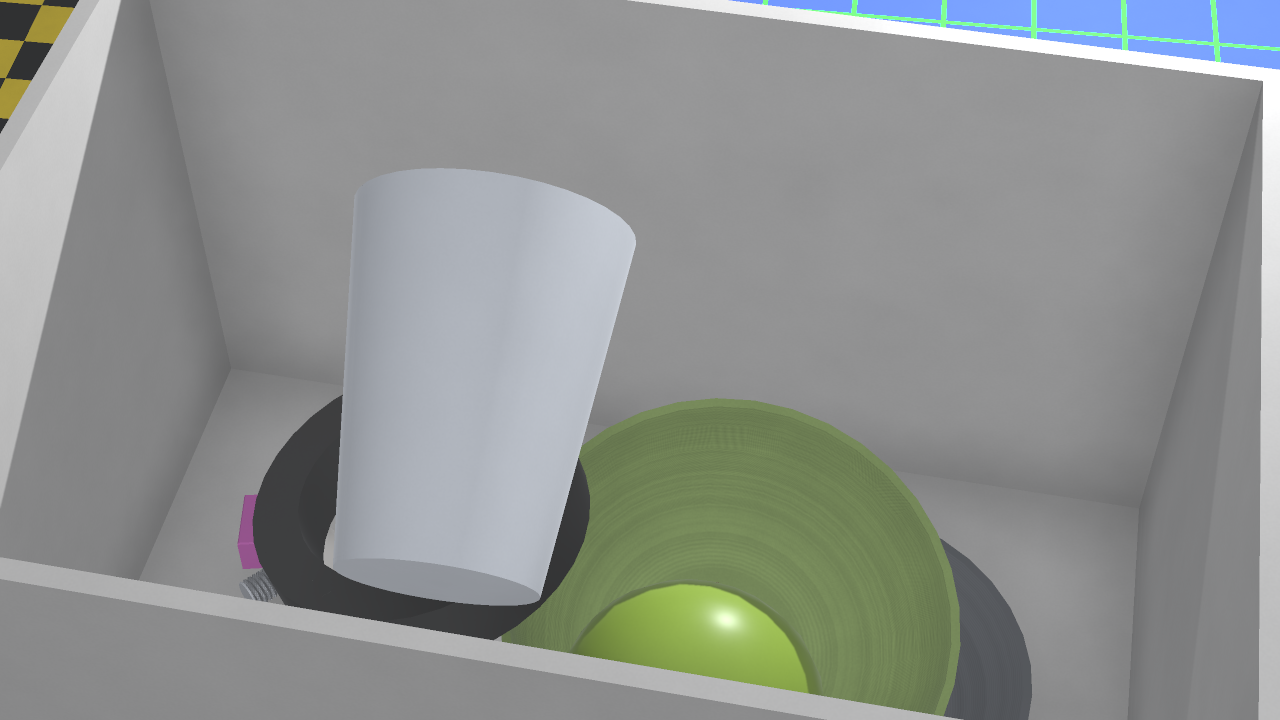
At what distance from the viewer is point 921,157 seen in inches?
27.67

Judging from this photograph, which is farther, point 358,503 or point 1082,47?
point 1082,47

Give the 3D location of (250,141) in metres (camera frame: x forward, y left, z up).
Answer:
(0.761, 0.141, 0.079)

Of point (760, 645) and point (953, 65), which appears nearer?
point (760, 645)

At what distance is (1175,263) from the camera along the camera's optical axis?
2.347 feet

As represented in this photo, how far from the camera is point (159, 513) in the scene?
2.637 feet

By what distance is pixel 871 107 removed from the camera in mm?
691

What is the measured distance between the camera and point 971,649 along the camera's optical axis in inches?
29.71

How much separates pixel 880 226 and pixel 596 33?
12.2 cm

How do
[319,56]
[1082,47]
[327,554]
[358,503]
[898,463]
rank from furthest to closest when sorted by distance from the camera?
[898,463] → [327,554] → [319,56] → [1082,47] → [358,503]

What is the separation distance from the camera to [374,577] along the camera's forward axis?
0.617 meters

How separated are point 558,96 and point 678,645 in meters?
0.205

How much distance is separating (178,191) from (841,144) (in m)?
0.247

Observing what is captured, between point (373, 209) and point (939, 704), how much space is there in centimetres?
24.2

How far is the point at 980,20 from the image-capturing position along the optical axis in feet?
3.324

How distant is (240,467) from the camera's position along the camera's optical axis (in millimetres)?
828

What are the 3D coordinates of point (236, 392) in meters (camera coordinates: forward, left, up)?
(0.854, 0.163, -0.013)
